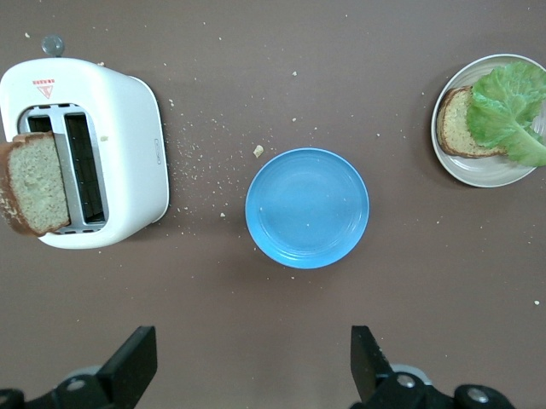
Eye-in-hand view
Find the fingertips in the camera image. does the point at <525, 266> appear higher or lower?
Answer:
The point at <525, 266> is higher in the camera image.
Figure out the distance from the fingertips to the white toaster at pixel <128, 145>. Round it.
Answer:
Close to 12 inches.
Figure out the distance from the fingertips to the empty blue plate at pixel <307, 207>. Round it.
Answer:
Close to 15 inches.
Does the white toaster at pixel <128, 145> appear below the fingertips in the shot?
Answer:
No.
